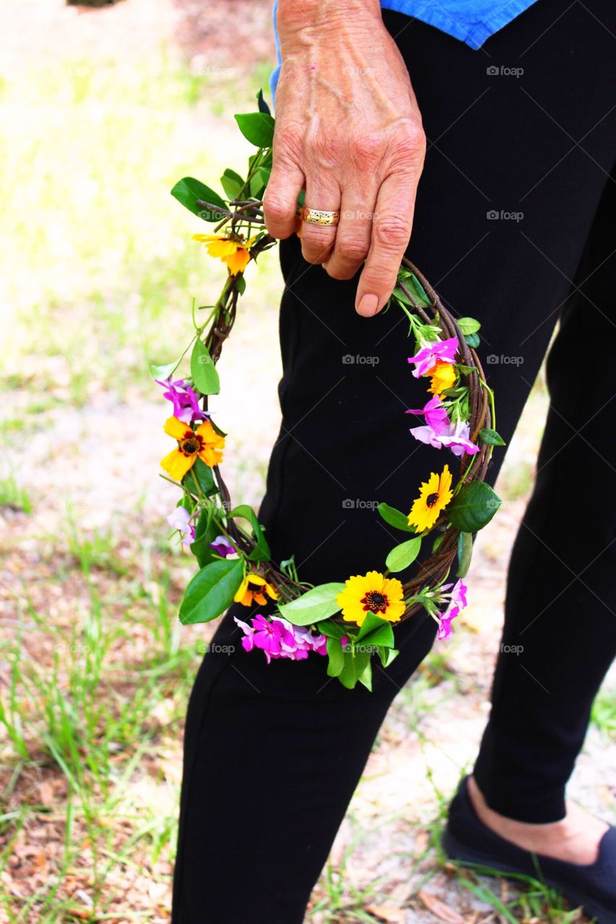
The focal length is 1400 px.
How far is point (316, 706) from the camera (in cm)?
79.8
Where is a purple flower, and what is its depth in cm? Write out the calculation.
Location: (280, 639)
Endpoints: (237, 624), (325, 647)
Span in the image = sqrt((325 - 237)^2 + (647 - 624)^2) = 91 px
Physical span: about 4.9 cm
Depth = focal length * physical span / span in the image = 1400 * 4.9 / 91 = 75.4 cm
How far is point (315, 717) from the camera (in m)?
0.800
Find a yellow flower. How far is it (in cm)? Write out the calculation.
Location: (371, 598)
Endpoints: (336, 599), (402, 596)
Span in the image = sqrt((402 - 336)^2 + (599 - 596)^2) = 66 px
Physical span: about 3.6 cm
Depth = focal length * physical span / span in the image = 1400 * 3.6 / 66 = 76.4 cm
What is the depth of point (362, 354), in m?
0.753
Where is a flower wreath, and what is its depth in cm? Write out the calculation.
Location: (243, 545)
Endpoints: (239, 115), (368, 683)
Span in the image = sqrt((368 - 239)^2 + (683 - 115)^2) = 582 px
Physical span: about 32.0 cm
Depth = focal length * physical span / span in the image = 1400 * 32.0 / 582 = 77.0 cm
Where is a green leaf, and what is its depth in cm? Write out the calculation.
Location: (313, 604)
Endpoints: (285, 618), (343, 590)
Span in the image = sqrt((343 - 285)^2 + (618 - 590)^2) = 64 px
Physical span: about 3.5 cm
Depth = focal length * physical span / span in the image = 1400 * 3.5 / 64 = 76.6 cm
